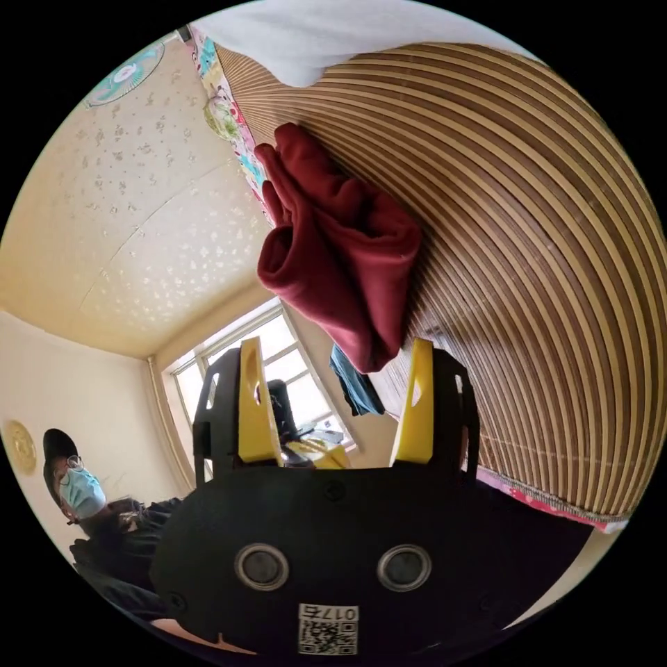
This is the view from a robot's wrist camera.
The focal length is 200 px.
(1) Tell me the distance from the camera to the spot at (317, 408).
a. 1.4 metres
b. 0.9 metres
c. 2.8 metres
d. 1.9 metres
Solution: d
(2) Give me the depth of the spot at (288, 310).
a. 1.1 metres
b. 2.0 metres
Solution: b
(3) What is the distance between the spot at (317, 408) and the spot at (320, 367), measured point to point?
a. 0.6 metres
b. 1.0 metres
c. 0.4 metres
Solution: c
(4) What's the depth to the spot at (221, 324)?
a. 2.0 metres
b. 1.3 metres
Solution: a
(5) How far is the spot at (320, 367) from where the picture was taken?
a. 1.9 metres
b. 2.9 metres
c. 1.3 metres
Solution: a
(6) I want to know how far the spot at (221, 324) is from the spot at (288, 310).
a. 0.8 metres
b. 1.3 metres
c. 2.1 metres
d. 3.3 metres
Solution: a
